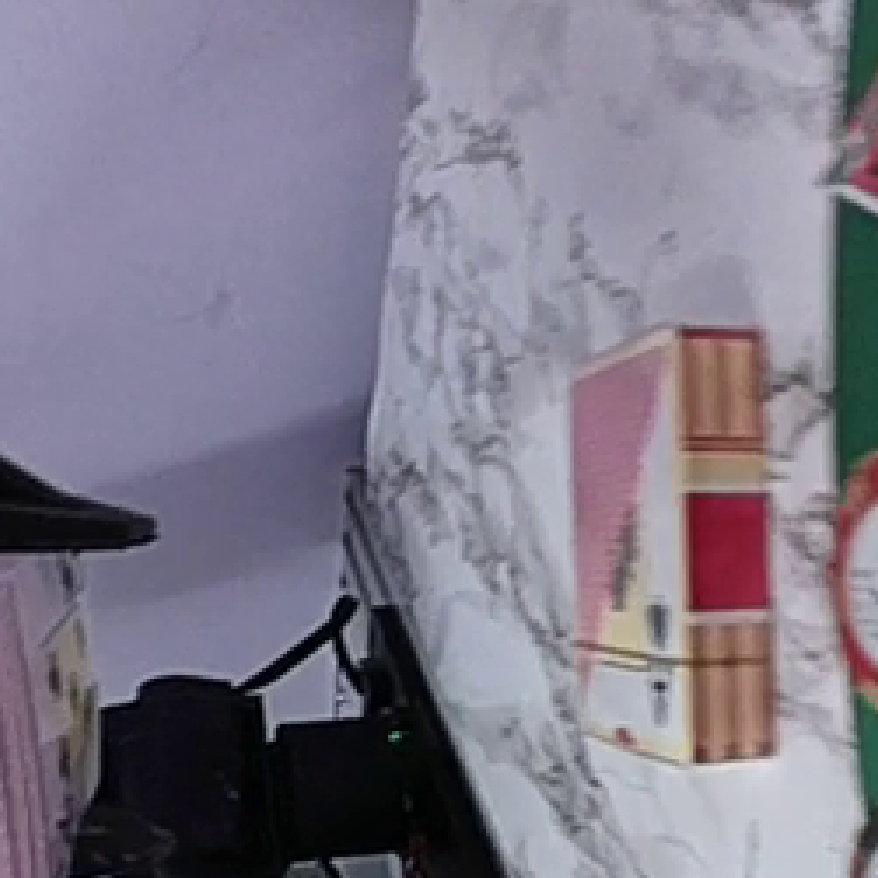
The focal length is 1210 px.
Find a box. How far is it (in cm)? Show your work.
Pixel: (666, 411)
Edge pixels: (662, 330), (678, 760)
Apparent size = √((678 - 662)² + (760 - 330)²) = 430 px
Actual size ≈ 8.9 cm
Depth = focal length · actual size / apparent size = 1210 · 8.9 / 430 = 25.0 cm
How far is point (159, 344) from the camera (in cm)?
61.1
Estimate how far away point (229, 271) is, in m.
0.600
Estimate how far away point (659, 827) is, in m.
0.309
